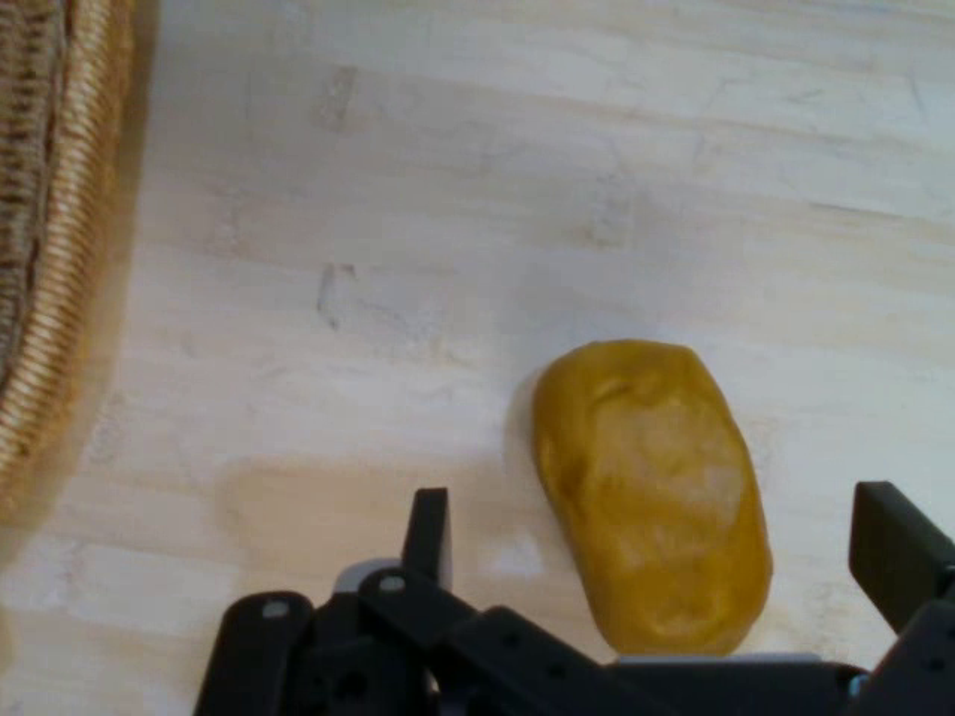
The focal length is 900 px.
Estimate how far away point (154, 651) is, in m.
0.28
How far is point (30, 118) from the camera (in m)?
0.30
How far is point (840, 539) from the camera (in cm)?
28.4
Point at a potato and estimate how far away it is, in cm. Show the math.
Position in the image: (652, 484)
Endpoints: (564, 535), (751, 462)
Apparent size = √((751 - 564)² + (535 - 462)²) = 201 px
Real size ≈ 5.4 cm
Distance = focal length · real size / apparent size = 900 · 5.4 / 201 = 24.2 cm
